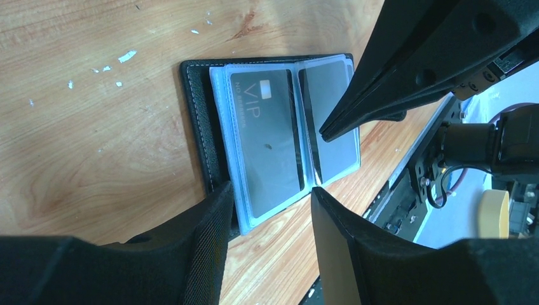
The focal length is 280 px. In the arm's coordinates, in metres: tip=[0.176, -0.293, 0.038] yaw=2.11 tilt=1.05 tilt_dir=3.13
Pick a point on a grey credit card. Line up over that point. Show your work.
Grey credit card: pixel (262, 91)
Spot straight below the gripper: (252, 185)
Offset right in the picture ≈ 0.006 m
Offset up in the picture ≈ 0.056 m
Picture right, in the arm's axes = (cos(yaw), sin(yaw)) = (cos(2.11), sin(2.11)) = (-0.513, 0.858)
Picture up, in the arm's axes = (-sin(yaw), cos(yaw)) = (-0.858, -0.513)
Move = offset right × picture right + offset up × picture up = 0.006 × (-0.513, 0.858) + 0.056 × (-0.858, -0.513) = (-0.051, -0.024) m
New position = tip + move = (0.176, -0.293) + (-0.051, -0.024) = (0.125, -0.317) m
Distance to move = √((-0.051)² + (-0.024)²) = 0.056 m
Lined up to begin with (within 0.02 m)? 0.056 ≥ 0.02, so no
